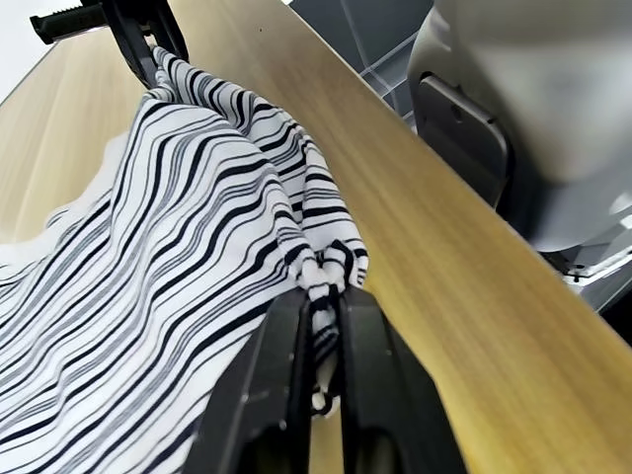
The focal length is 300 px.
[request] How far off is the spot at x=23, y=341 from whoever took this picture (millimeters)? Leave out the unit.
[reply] 164
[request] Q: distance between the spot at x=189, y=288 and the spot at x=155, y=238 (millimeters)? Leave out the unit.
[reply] 37
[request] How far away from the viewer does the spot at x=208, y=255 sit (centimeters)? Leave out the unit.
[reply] 11.7
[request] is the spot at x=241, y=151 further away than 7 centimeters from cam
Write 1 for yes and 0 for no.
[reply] 1
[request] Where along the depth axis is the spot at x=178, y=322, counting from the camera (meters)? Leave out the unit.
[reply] 0.111
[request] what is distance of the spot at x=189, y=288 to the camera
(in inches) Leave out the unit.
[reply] 4.5
